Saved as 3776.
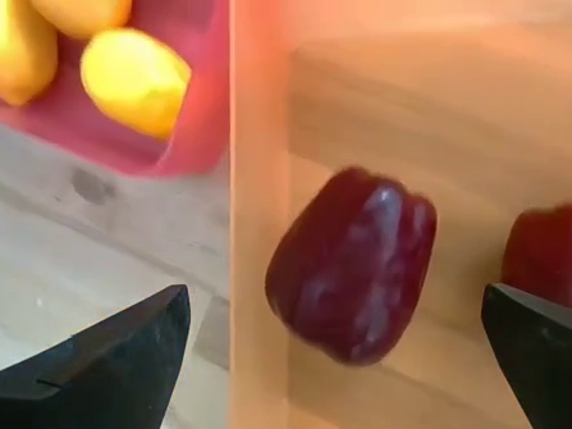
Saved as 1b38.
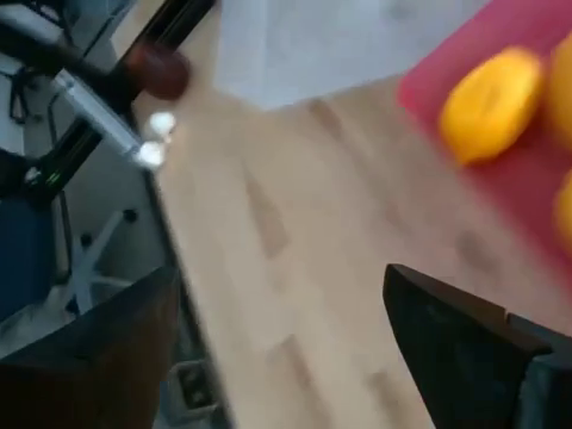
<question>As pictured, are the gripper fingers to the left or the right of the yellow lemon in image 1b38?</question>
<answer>left</answer>
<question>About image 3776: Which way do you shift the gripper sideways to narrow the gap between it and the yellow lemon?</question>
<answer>left</answer>
